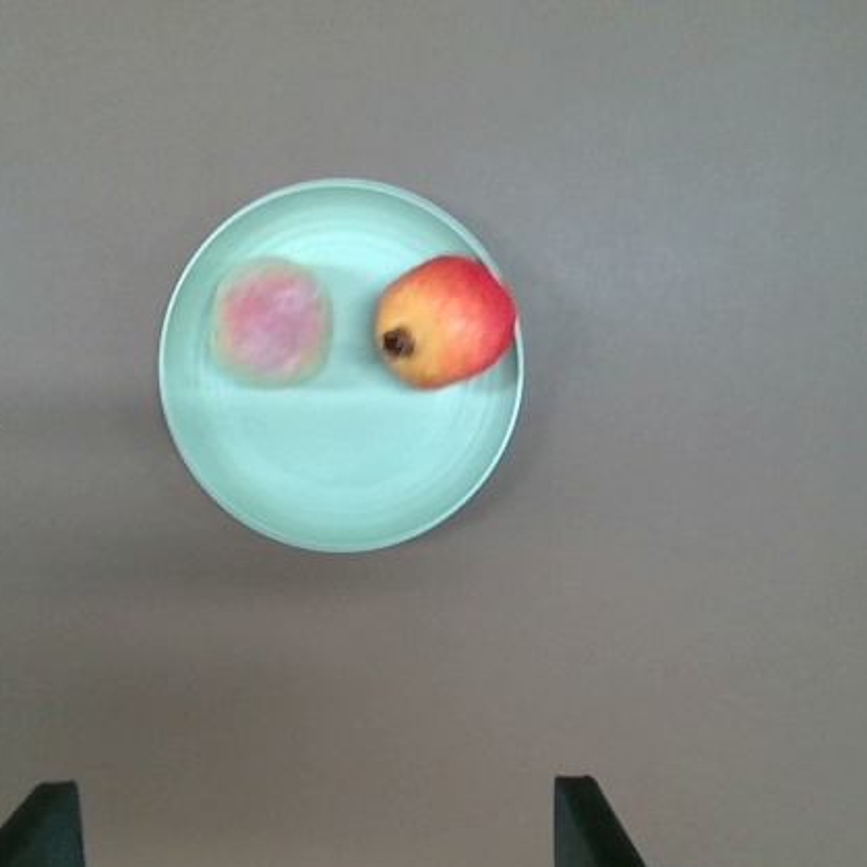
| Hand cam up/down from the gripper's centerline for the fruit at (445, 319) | up |
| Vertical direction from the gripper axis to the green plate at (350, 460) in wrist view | up |
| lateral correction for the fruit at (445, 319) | right |
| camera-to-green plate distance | 52 centimetres |
